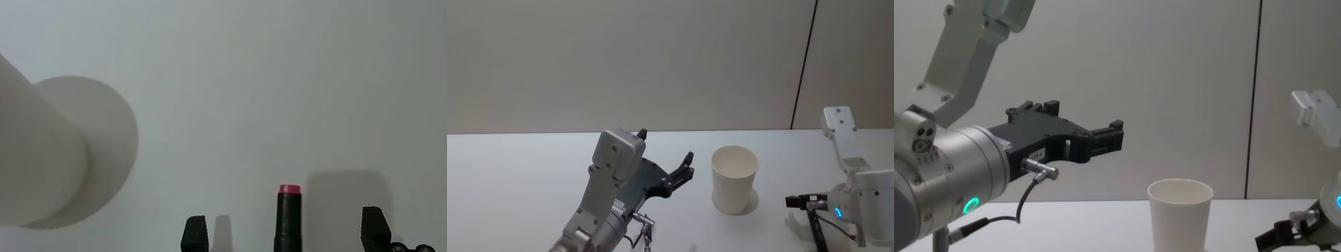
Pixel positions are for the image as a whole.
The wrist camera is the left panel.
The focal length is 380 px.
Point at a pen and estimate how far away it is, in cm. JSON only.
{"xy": [288, 239], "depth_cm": 20.6}
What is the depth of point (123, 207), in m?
0.22
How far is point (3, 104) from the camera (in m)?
0.13
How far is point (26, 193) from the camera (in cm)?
17.1
